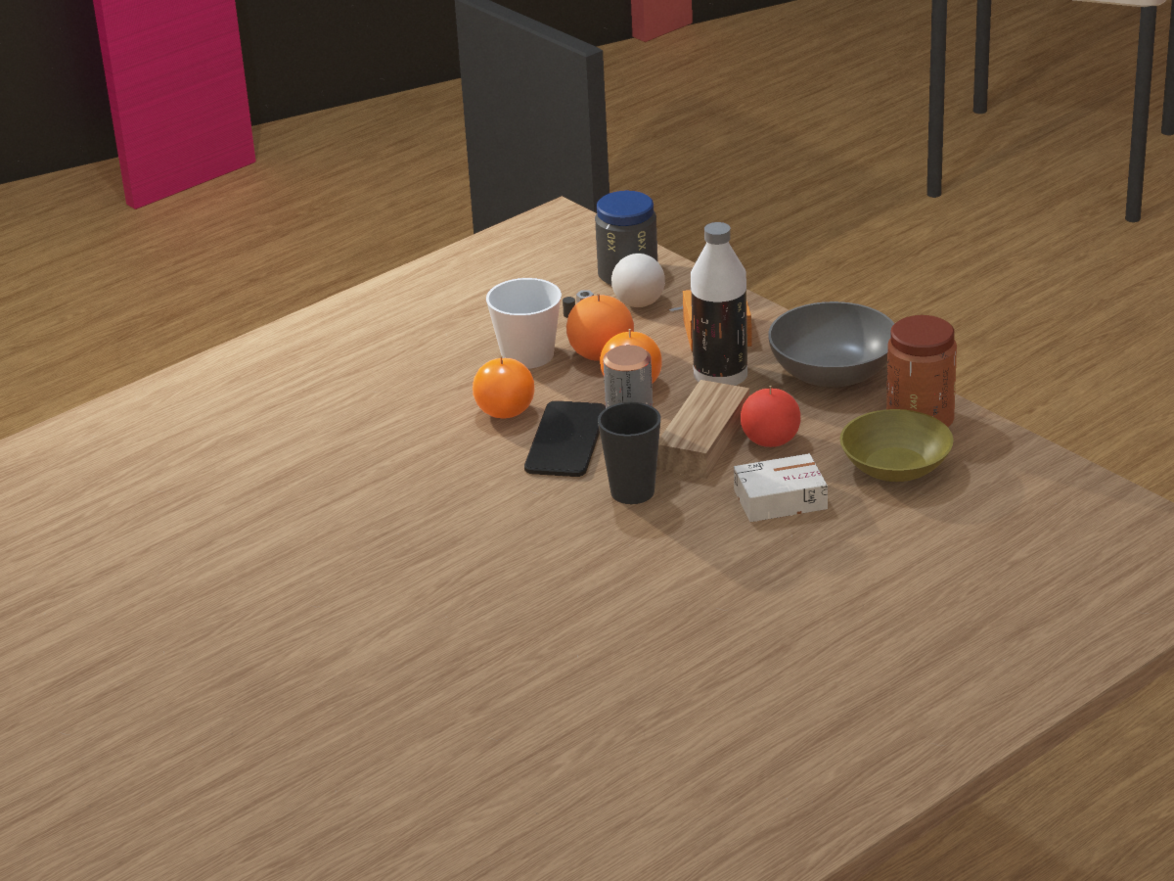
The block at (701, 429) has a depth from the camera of 2.88 m.
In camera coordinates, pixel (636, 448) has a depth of 2.77 m.
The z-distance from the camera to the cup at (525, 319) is 3.02 m.
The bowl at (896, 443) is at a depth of 2.89 m.
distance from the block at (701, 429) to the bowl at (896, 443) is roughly 0.22 m
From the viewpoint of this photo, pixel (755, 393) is 2.89 m away.
